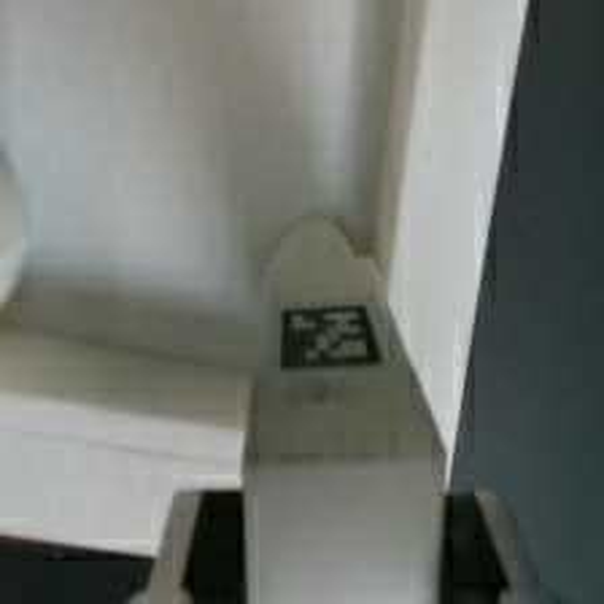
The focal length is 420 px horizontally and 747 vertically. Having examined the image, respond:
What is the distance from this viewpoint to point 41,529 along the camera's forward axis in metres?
0.133

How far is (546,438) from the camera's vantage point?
0.170 m

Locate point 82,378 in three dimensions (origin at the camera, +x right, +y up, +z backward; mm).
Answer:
(-68, -14, -131)

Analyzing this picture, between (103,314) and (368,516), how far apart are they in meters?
0.115

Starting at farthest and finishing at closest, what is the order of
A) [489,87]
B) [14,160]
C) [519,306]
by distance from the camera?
[519,306], [14,160], [489,87]

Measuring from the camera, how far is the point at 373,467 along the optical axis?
6.5cm

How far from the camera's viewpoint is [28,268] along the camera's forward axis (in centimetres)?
14.4

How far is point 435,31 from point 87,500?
0.128m

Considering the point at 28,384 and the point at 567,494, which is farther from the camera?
the point at 567,494

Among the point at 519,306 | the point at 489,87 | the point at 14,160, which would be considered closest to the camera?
the point at 489,87

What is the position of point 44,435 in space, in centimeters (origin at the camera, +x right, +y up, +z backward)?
(-7.8, -2.3, -12.8)

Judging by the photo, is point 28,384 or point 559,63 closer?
point 28,384

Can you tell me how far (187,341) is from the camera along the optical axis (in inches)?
5.93

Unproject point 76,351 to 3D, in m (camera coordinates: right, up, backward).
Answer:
(-0.075, -0.010, -0.140)

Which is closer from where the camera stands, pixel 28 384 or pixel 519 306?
pixel 28 384

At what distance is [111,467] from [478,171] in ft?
0.390

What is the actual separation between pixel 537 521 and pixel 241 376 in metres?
0.127

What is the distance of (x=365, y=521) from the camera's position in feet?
0.217

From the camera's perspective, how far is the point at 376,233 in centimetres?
14.7

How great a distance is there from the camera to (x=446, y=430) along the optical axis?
0.437 feet

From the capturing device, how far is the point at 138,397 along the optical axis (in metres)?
0.131

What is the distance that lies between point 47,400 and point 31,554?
0.063 m

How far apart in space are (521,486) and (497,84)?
10.1 centimetres
